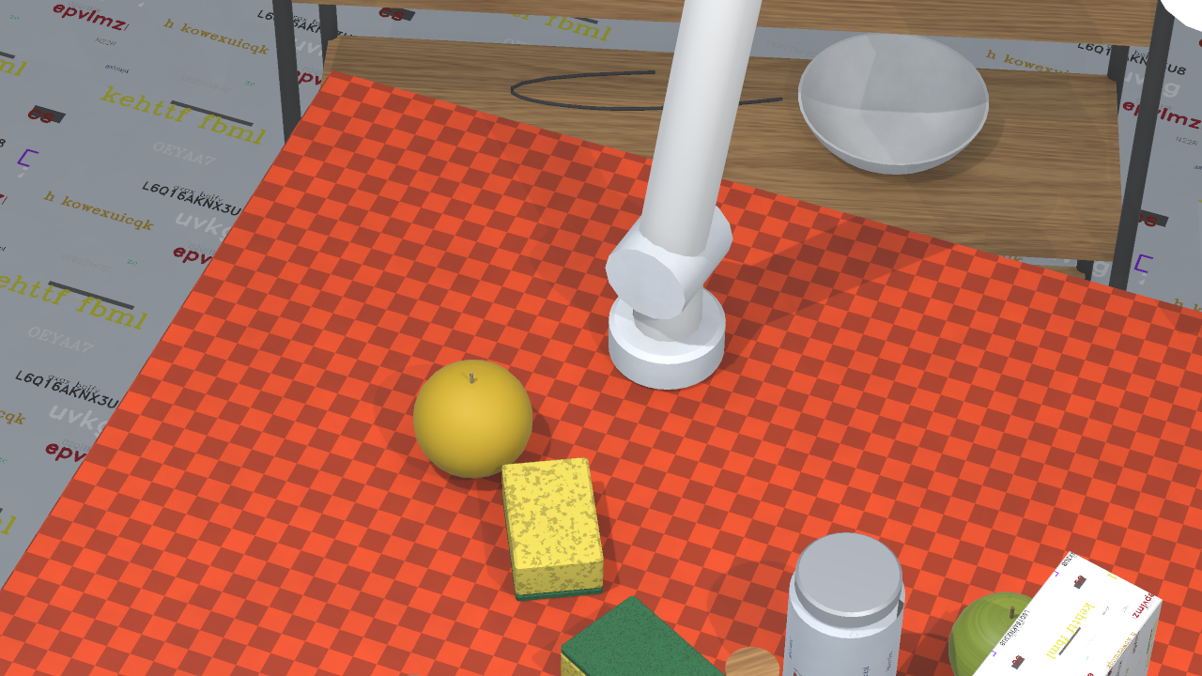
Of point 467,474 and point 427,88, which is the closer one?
point 467,474

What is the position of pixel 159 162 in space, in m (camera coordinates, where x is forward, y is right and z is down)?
(3.771, -0.484, -0.192)

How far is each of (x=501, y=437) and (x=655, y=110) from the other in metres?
1.130

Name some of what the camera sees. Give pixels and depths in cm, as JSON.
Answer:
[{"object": "sponge", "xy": [552, 529], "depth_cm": 229.0}]

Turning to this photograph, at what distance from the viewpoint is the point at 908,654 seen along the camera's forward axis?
2.269 m

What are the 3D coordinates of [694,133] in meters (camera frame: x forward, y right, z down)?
(2.241, 0.061, -0.133)

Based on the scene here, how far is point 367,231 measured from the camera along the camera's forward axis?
2524 mm

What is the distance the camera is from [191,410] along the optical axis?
240.7 cm

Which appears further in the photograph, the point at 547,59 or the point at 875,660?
the point at 547,59

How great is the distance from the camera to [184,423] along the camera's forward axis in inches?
94.44

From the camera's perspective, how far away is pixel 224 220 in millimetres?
3713

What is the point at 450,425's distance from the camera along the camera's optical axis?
2.316 m

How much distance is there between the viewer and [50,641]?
2.272 m

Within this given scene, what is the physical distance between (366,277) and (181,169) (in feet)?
4.301

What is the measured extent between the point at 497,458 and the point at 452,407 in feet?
0.156

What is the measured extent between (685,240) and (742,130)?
3.522 feet

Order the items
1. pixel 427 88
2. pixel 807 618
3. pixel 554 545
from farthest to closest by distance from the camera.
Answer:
pixel 427 88
pixel 554 545
pixel 807 618

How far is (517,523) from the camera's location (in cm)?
229.3
